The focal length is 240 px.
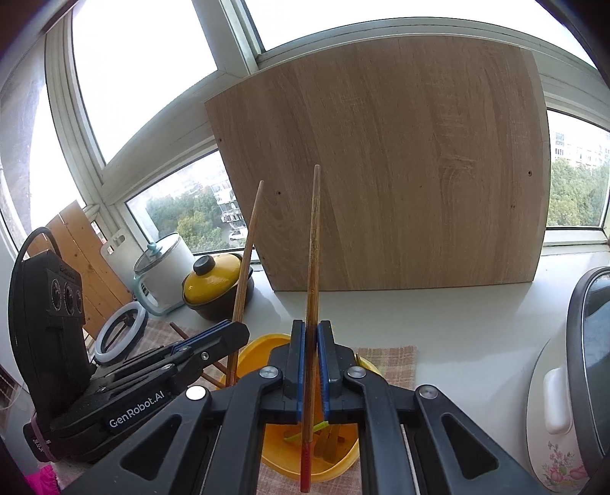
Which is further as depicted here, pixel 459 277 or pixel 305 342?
pixel 459 277

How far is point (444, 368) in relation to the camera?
0.870ft

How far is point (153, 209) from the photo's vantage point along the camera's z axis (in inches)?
25.86

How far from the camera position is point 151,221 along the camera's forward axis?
69.8 centimetres

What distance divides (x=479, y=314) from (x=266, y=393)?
14.91 inches

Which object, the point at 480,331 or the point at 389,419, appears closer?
the point at 389,419

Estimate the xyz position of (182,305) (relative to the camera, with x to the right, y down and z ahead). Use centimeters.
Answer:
(-34.3, 11.3, 57.1)

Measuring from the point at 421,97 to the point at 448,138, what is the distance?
6.6 centimetres

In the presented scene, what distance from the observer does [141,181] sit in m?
0.513

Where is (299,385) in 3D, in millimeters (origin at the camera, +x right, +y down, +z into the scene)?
(-3, 43, 76)

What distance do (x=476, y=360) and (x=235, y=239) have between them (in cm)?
62.9

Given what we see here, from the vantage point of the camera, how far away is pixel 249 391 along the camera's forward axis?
0.225ft

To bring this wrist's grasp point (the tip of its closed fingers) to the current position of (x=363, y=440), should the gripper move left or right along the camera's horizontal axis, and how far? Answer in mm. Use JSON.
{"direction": "right", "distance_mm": 17}

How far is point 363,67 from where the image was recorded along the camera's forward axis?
0.221m

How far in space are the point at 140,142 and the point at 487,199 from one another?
0.739 metres

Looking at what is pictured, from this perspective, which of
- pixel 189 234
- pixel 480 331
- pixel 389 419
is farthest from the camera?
pixel 189 234

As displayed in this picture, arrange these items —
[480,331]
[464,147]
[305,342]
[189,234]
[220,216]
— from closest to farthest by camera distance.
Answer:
[305,342] < [464,147] < [480,331] < [220,216] < [189,234]

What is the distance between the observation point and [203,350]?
12.6cm

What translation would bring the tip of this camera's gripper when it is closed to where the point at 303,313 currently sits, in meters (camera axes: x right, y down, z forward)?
(-0.008, 0.055, 0.305)

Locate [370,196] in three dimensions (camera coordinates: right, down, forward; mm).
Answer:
(93, -101, 329)

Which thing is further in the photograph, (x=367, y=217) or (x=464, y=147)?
(x=367, y=217)

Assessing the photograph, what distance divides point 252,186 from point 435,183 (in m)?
0.294

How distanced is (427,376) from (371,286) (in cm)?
19.8

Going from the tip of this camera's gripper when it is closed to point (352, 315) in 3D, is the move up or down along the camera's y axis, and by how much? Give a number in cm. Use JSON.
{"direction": "down", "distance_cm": 5.1}

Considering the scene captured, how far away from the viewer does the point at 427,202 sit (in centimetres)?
30.3

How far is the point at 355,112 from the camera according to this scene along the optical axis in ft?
0.868

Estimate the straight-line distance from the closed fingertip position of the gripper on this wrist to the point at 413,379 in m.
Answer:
0.231
